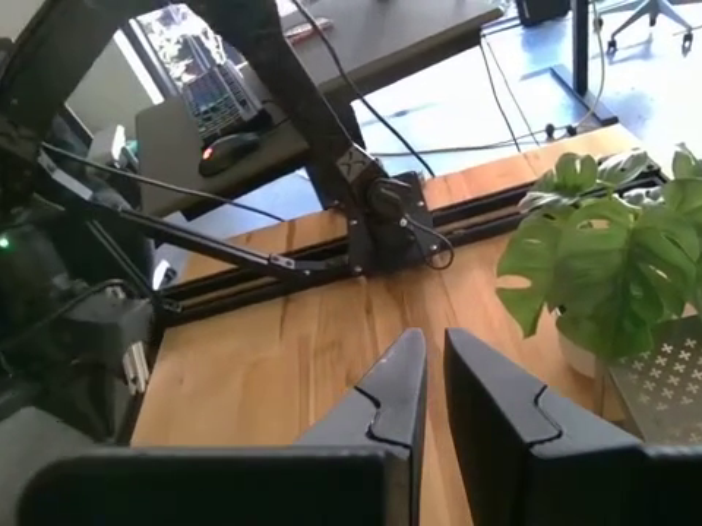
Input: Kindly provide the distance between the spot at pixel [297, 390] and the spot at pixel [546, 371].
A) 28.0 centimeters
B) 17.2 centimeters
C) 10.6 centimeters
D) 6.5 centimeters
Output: A)
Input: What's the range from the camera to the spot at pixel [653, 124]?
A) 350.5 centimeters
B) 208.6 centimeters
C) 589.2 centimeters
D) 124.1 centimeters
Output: B)
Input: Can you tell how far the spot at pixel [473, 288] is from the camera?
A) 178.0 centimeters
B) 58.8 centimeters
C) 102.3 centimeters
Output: B)
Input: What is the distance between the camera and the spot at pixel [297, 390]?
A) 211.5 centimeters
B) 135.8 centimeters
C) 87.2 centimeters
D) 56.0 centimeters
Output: D)
